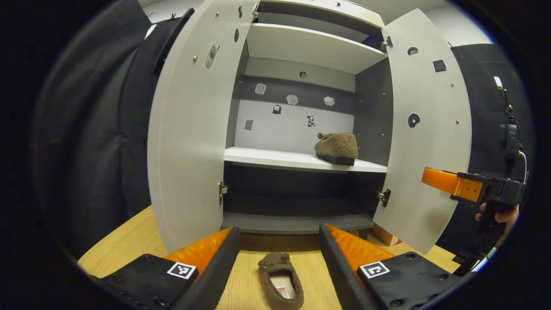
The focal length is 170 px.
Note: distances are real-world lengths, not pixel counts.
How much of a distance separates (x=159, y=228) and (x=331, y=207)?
54.1 cm

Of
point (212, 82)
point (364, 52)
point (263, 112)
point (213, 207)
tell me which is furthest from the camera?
point (263, 112)

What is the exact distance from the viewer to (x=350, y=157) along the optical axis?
0.38 metres

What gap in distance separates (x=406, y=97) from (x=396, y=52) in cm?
19.9

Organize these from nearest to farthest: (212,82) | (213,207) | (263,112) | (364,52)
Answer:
1. (212,82)
2. (213,207)
3. (364,52)
4. (263,112)

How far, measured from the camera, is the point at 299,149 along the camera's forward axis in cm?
73.2

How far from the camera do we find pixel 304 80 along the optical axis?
67.0 centimetres

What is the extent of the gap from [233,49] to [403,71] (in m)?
0.49

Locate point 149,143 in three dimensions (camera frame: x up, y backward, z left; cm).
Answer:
(1.0, -11.5, 10.8)

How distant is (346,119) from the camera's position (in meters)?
0.73

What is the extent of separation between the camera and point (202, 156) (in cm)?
23.9

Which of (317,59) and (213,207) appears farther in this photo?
(317,59)

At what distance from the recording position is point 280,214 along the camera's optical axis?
478mm

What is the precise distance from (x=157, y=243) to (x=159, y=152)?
0.47 metres

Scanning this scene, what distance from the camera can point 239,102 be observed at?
662mm

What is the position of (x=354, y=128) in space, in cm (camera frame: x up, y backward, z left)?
(13.1, -67.2, -34.6)

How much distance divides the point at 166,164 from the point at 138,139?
3.043 feet

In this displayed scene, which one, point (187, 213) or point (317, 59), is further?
point (317, 59)

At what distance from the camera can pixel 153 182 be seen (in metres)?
0.12

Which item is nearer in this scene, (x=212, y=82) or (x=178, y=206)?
(x=178, y=206)

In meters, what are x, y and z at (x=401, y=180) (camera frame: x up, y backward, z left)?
(-0.079, -0.357, -0.335)

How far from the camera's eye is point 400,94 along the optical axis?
14.93 inches

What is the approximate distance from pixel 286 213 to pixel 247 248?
0.579ft
